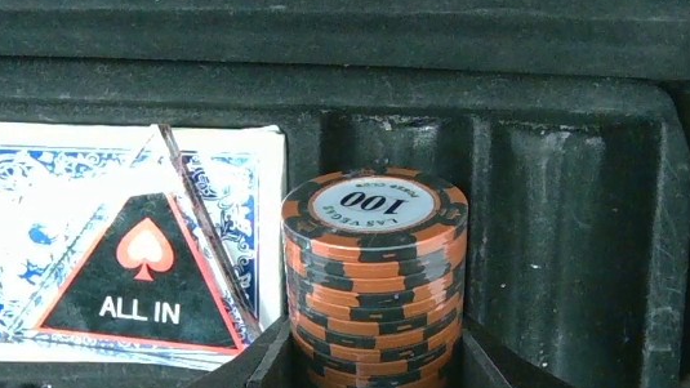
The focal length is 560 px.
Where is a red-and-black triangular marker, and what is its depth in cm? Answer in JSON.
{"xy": [137, 295], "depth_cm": 14.5}
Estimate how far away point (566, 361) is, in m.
0.17
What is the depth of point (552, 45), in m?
0.12
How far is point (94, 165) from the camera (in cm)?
14.6
